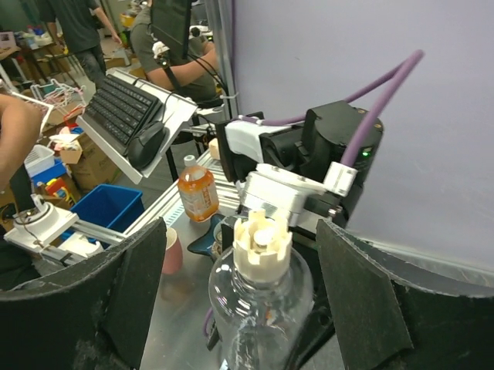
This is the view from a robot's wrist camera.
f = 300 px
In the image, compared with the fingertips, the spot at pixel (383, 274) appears lower.
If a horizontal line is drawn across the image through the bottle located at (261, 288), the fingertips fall above it.
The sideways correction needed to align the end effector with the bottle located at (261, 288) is 1.0 centimeters right.
